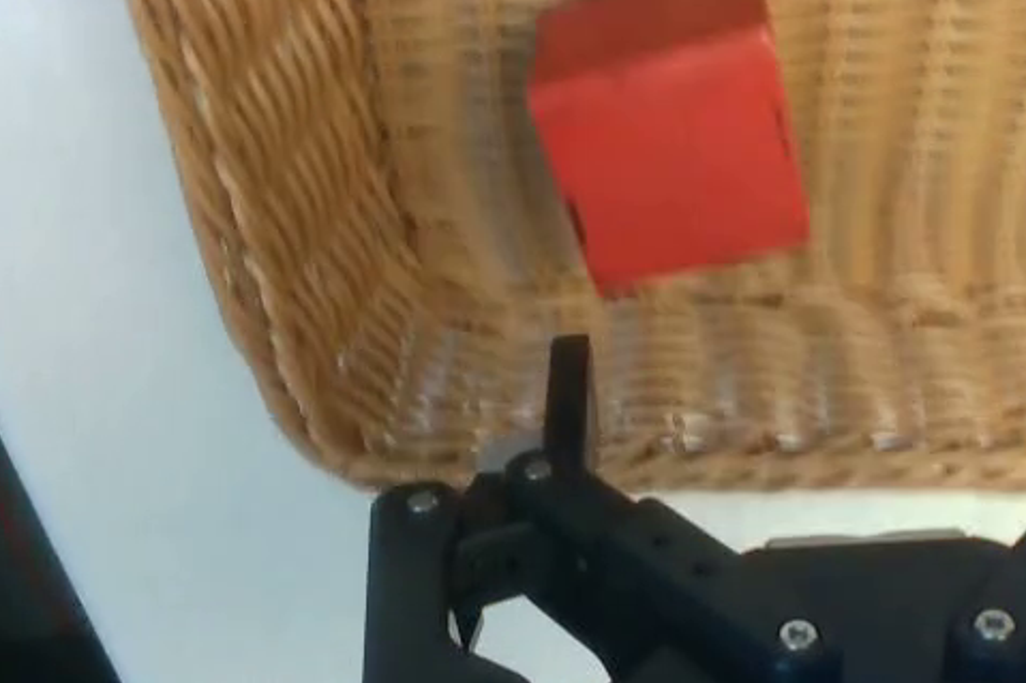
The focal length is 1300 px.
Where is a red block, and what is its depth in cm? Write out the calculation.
Location: (654, 84)
Edges: (549, 156), (784, 97)
Size in the image = √((784 − 549)² + (156 − 97)²) = 242 px
True size ≈ 4.9 cm
Depth = focal length × true size ÷ size in the image = 1300 × 4.9 ÷ 242 = 26.3 cm
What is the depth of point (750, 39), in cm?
25.3
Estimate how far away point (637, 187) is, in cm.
27.2
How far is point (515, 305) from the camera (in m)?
0.355
